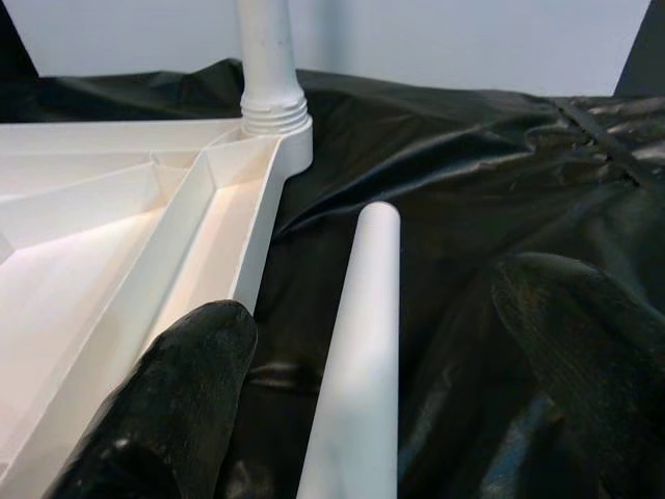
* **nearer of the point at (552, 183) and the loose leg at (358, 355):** The loose leg at (358, 355)
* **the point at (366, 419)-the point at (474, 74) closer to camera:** The point at (366, 419)
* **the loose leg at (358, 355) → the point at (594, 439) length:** 4.2 inches
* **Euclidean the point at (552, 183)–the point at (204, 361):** 11.4 inches
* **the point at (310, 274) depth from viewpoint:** 9.9 inches
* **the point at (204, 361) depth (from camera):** 2.9 inches
